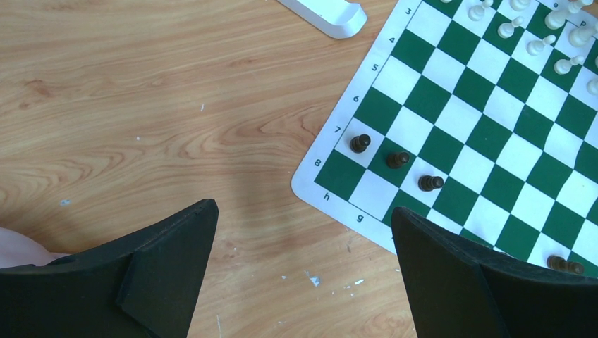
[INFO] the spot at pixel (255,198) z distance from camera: 28.3 cm
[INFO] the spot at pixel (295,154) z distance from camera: 29.0 cm
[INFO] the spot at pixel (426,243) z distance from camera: 10.6 cm
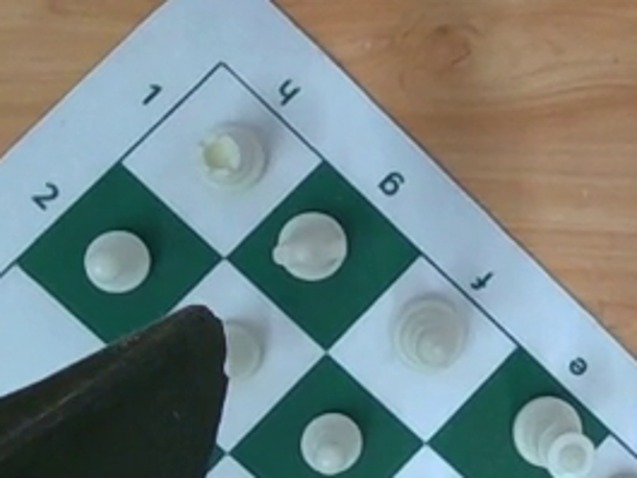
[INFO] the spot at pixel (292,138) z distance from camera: 28.9 cm
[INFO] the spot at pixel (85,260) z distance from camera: 29.2 cm
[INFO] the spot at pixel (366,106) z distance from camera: 28.7 cm
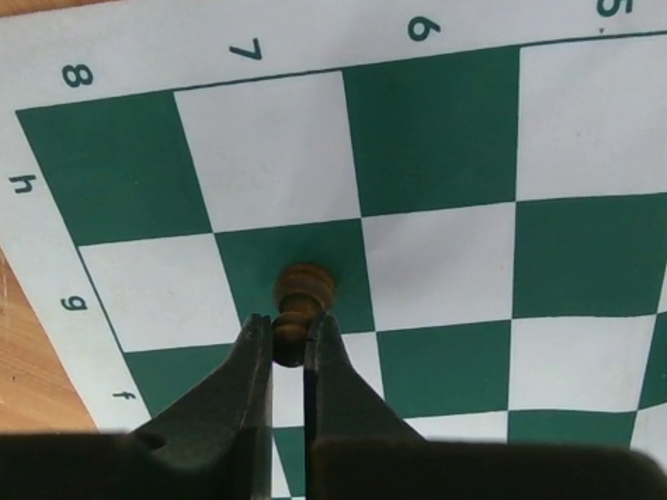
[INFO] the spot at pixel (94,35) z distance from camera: 12.5 cm
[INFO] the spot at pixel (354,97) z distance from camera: 13.2 cm
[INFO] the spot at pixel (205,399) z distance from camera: 8.9 cm
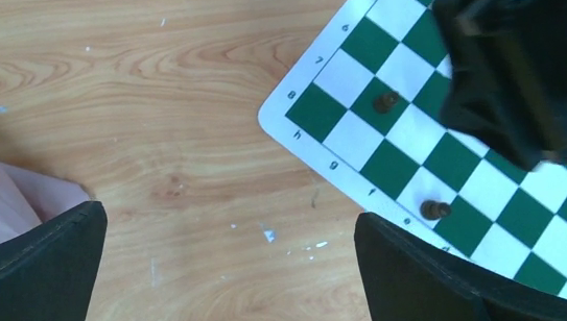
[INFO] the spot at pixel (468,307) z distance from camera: 8.1 cm
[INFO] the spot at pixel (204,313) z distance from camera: 33.8 cm
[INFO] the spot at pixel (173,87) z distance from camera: 35.5 cm
